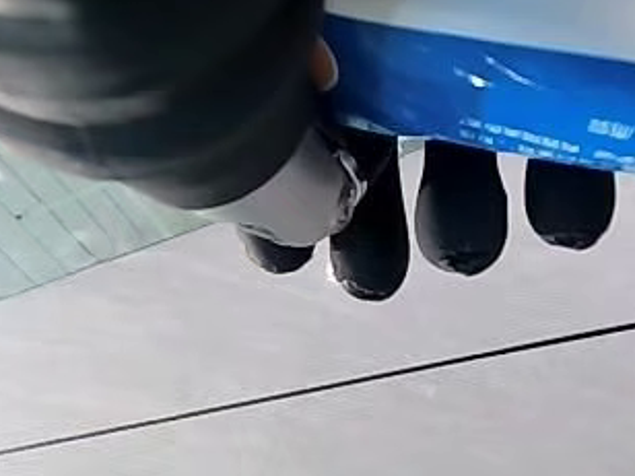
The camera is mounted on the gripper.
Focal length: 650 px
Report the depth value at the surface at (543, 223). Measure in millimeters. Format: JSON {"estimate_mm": 123}
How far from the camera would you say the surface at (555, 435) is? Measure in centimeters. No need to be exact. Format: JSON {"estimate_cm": 51}
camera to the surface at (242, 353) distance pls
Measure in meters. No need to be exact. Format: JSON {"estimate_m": 0.53}
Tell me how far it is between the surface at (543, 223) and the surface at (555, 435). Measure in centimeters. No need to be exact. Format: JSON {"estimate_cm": 45}
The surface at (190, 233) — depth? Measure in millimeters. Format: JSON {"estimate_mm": 454}
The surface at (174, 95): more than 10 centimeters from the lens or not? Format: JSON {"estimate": false}
